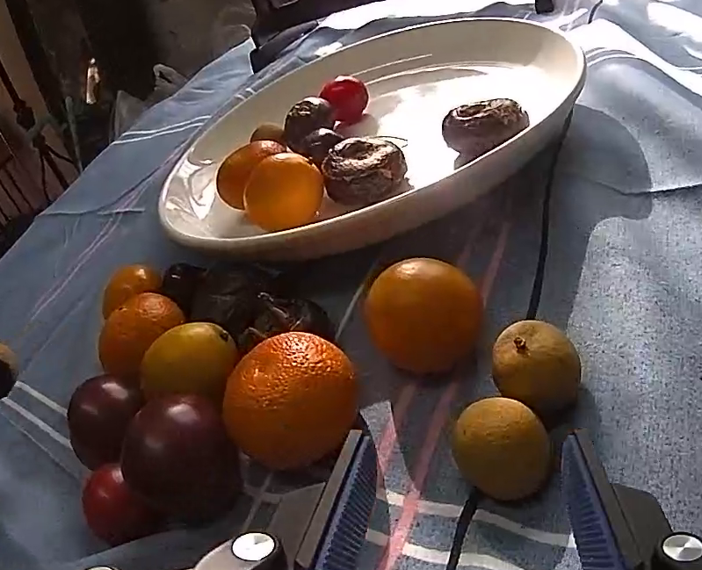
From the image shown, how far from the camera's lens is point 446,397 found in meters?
0.167

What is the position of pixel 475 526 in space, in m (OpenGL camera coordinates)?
(0.030, -0.063, -0.128)

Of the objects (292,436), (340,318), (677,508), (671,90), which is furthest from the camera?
(671,90)

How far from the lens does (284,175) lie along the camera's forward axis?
0.817 feet

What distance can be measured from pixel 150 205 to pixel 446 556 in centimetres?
35.8

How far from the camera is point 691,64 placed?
0.914ft

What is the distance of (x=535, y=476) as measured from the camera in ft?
0.400

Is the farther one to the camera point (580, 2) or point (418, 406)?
point (580, 2)

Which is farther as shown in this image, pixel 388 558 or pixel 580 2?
pixel 580 2

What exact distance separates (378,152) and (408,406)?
133mm

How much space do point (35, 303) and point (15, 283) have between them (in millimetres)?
76

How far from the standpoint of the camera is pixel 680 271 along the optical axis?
0.531ft

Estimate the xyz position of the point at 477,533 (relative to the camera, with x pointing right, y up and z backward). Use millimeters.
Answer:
(31, -65, -127)

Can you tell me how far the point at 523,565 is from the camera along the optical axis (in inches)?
4.47

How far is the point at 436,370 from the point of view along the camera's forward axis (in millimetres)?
168

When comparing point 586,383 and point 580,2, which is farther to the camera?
point 580,2

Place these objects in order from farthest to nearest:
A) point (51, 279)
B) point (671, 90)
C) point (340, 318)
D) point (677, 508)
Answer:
1. point (51, 279)
2. point (671, 90)
3. point (340, 318)
4. point (677, 508)

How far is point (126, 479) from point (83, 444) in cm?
3.9

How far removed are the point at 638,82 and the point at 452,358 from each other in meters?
0.209

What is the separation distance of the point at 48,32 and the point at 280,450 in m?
2.038

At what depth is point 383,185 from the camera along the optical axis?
25.0 cm

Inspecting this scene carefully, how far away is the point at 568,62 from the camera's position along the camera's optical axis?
260mm

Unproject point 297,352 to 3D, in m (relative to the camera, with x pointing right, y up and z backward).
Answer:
(-0.017, -0.020, -0.163)
